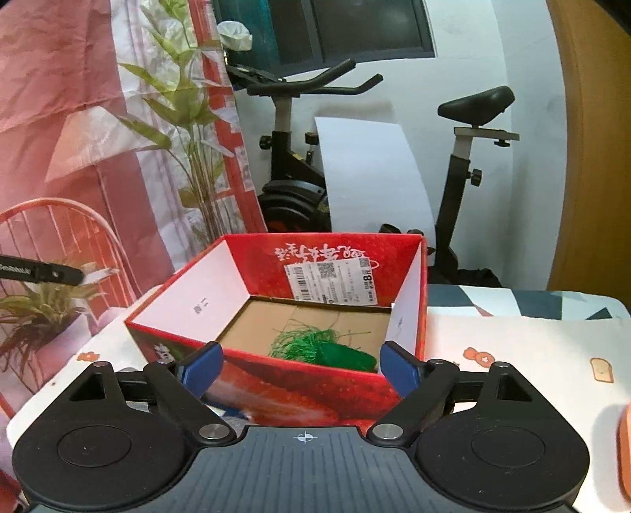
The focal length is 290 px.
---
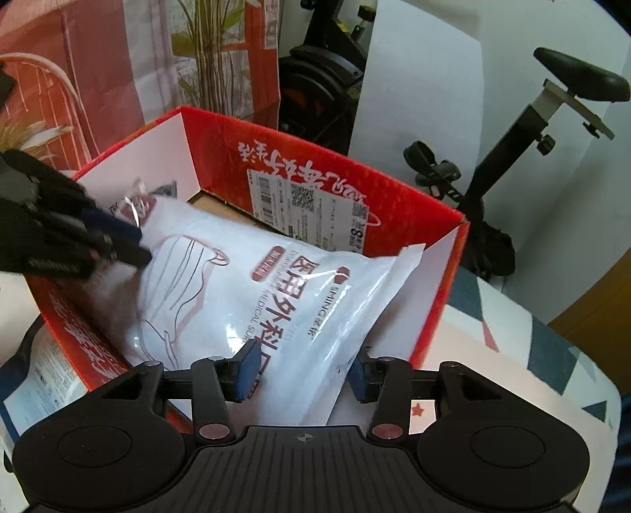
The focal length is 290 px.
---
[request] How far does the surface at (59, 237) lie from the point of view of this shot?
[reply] Around 0.126 m.
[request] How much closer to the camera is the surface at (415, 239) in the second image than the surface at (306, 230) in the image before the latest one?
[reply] 0.832 m.
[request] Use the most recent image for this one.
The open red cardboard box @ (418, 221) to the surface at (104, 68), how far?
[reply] Around 0.550 m.
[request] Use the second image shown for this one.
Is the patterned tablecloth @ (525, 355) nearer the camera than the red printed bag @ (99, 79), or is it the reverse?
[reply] The patterned tablecloth.
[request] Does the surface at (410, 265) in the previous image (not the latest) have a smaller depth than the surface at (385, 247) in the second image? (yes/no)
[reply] No.
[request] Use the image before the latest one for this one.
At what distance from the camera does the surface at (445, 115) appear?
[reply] Around 0.687 m.
